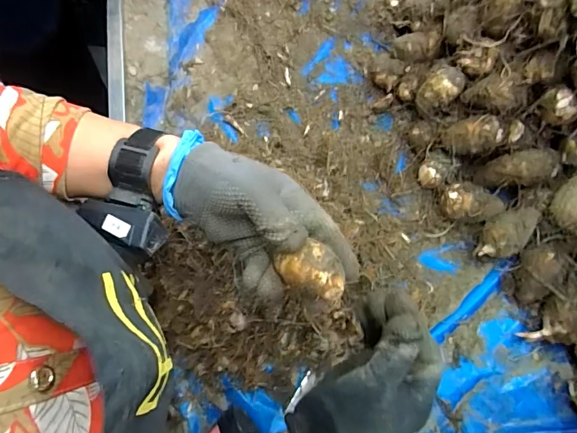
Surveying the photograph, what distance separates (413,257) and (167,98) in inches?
14.30

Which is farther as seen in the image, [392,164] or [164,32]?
[164,32]

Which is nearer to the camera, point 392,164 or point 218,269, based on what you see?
point 218,269

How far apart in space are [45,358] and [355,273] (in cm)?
20.0

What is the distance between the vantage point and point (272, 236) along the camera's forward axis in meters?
0.288

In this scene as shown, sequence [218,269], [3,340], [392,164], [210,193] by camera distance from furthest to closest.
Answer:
[392,164], [218,269], [210,193], [3,340]

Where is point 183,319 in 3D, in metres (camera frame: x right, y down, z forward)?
(-0.107, 0.105, 0.419)

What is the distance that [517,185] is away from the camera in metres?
0.489

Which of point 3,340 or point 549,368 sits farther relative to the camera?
point 549,368

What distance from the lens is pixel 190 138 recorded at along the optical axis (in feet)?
1.054

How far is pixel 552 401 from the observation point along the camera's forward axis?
0.448 m

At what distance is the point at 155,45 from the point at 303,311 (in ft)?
1.328

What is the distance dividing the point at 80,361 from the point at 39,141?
0.176m

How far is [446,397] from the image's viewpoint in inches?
17.23

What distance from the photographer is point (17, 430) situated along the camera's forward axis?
19.3 centimetres

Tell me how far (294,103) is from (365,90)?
0.098 meters

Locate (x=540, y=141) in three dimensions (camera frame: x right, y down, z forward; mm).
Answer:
(281, -84, 471)

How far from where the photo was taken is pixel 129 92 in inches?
20.88

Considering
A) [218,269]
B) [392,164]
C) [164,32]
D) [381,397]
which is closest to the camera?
[381,397]

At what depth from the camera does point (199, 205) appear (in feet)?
1.037

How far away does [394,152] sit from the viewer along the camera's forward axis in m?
0.518

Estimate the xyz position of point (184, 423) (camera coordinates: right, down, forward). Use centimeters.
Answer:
(-10.7, 21.3, 42.2)

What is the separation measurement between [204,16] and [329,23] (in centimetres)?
17.5
